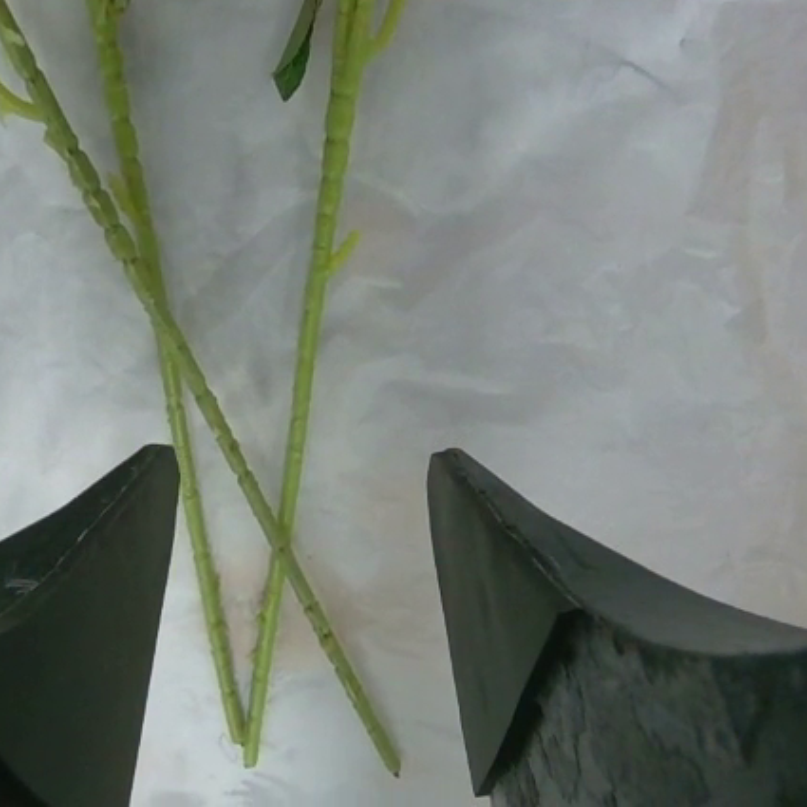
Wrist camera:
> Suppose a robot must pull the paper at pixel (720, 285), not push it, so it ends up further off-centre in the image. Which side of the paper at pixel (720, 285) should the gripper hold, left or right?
Right.
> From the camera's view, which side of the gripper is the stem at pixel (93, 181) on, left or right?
Left.
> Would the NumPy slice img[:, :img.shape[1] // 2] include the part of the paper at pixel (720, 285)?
No.
